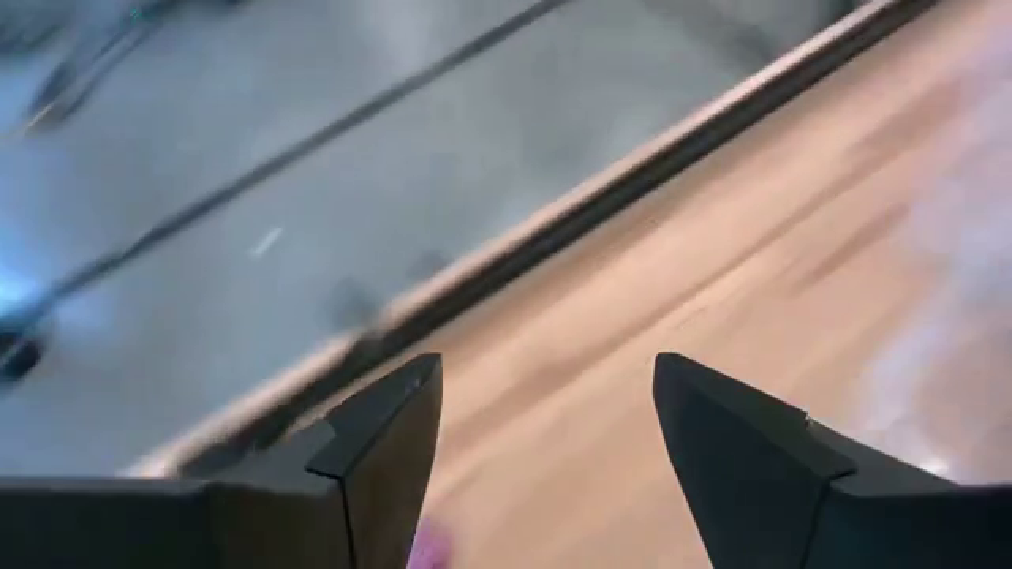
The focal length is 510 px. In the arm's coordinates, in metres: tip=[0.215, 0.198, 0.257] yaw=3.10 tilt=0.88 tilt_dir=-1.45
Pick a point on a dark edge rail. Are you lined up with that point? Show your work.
Dark edge rail: at (601, 214)
Going straight down, the gripper lands at: (604, 514)
Gap right in the image ~ 0.019 m
Gap up in the image ~ 0.237 m
Image right, in the arm's axes = (cos(yaw), sin(yaw)) = (cos(3.10), sin(3.10)) = (-0.999, 0.042)
Image up, in the arm's axes = (-sin(yaw), cos(yaw)) = (-0.042, -0.999)
Move = gap right * image right + gap up * image up = 0.019 * (-0.999, 0.042) + 0.237 * (-0.042, -0.999) = (-0.029, -0.236) m
Goal = tip + move = (0.215, 0.198) + (-0.029, -0.236) = (0.186, -0.038) m
Distance to move = sqrt((-0.029)**2 + (-0.236)**2) = 0.238 m
Lined up (within 0.02 m)? 0.238 >= 0.02, so no
